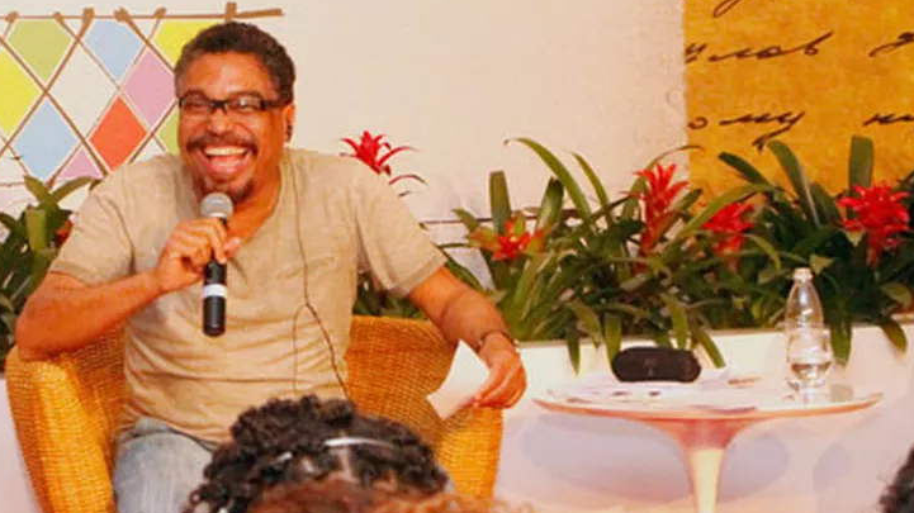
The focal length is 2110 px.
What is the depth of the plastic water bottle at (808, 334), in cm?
380.5
